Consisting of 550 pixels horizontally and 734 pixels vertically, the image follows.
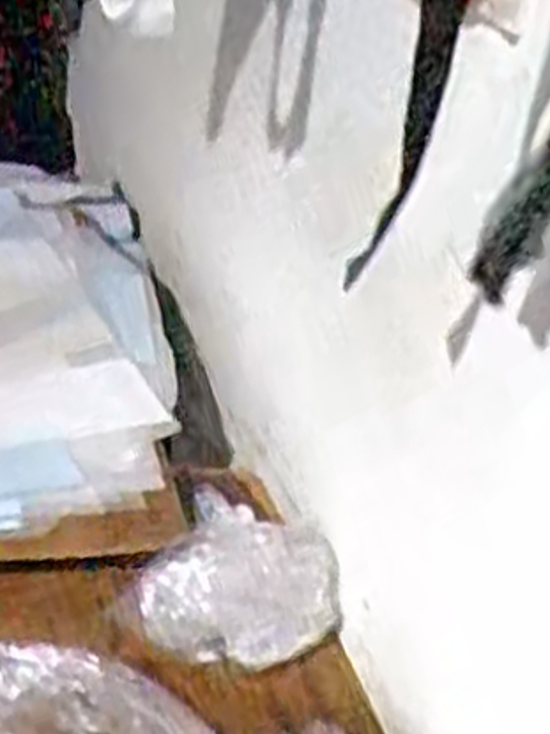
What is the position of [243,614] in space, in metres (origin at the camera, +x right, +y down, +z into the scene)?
(-0.021, 0.167, 0.865)

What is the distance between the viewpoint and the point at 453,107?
0.74m

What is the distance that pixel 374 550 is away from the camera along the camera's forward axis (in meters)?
0.86

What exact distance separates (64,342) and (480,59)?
0.52 m

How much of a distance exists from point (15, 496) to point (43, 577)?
66 millimetres

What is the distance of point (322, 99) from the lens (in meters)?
0.98

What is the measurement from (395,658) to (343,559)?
87 millimetres

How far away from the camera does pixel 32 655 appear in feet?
2.34

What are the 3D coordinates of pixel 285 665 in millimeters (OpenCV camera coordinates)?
(8, 205, 878)

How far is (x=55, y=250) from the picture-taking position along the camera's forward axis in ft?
4.28

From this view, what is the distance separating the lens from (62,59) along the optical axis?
4.851 feet

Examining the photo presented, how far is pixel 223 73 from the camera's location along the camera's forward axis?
3.703 feet

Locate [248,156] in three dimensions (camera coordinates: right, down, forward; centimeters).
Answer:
(-2.3, -17.6, 111.6)

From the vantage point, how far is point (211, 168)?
3.879 ft

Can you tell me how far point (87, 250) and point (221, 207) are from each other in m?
0.22

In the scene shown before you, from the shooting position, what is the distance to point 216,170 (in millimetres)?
1172
